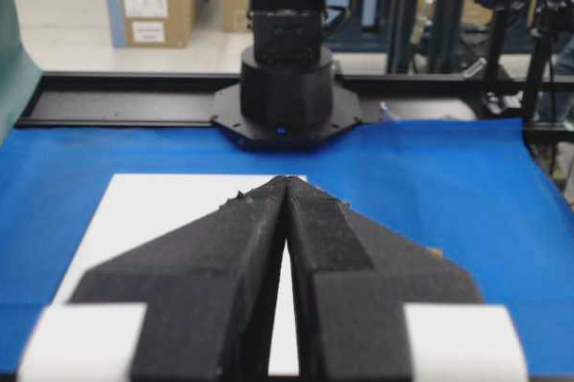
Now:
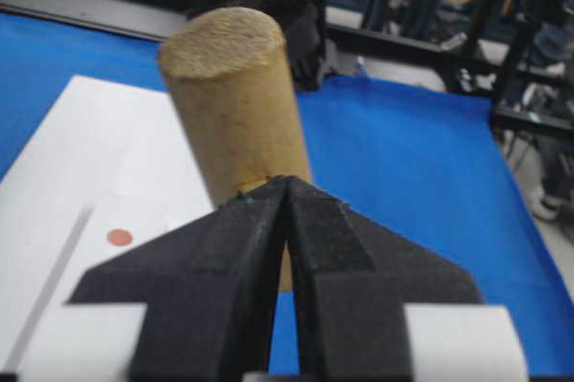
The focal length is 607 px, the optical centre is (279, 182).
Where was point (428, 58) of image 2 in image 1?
[453, 88]
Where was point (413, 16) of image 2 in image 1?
[436, 47]
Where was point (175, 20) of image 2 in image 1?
[202, 101]
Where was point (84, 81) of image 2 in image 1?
[124, 177]
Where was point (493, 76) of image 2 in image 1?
[521, 93]
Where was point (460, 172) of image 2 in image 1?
[503, 196]
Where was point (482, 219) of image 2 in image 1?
[533, 241]
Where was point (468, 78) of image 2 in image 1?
[495, 100]
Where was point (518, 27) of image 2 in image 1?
[534, 42]
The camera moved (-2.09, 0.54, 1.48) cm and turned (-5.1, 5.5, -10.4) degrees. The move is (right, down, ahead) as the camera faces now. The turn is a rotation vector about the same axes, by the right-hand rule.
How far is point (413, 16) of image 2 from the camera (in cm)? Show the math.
In image 1: (436, 47)
Lens distortion: small
Corrected for the turn = (436, 47) rotated by (5.1, -5.5, 10.4) degrees = (405, 19)
Shift in x = 405 - 413 = -8 px, too small to triangulate
Depth: about 210.2 cm
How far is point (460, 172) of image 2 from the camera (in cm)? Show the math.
In image 1: (503, 196)
Lens distortion: small
Corrected for the turn = (503, 196) rotated by (5.1, -5.5, 10.4) degrees = (438, 176)
Shift in x = 438 - 460 = -22 px
Pixels from centre = 438 - 279 = 159 px
Depth = (focal length * move right - pixels from centre * move ahead) / shift = (607 * (-2.09) - 159 * 1.48) / (-22) = (-1268.63 - 235.32) / (-22) = -1503.95 / (-22) = 68.4 cm
